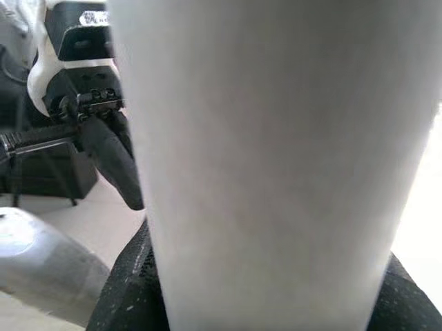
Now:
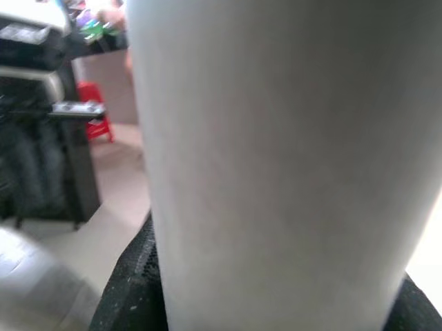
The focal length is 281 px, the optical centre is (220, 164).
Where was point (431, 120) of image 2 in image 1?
out of view
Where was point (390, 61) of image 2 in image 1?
out of view
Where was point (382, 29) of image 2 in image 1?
out of view
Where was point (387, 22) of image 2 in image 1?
out of view
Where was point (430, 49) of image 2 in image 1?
out of view
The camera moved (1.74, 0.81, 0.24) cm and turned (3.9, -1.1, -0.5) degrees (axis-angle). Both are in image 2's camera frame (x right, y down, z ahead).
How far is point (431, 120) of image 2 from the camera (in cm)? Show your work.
In image 1: out of view, so can't triangulate
Depth by eye: about 4.7 cm
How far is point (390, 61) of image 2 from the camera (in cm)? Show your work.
In image 1: out of view, so can't triangulate
Depth by eye: about 4.3 cm
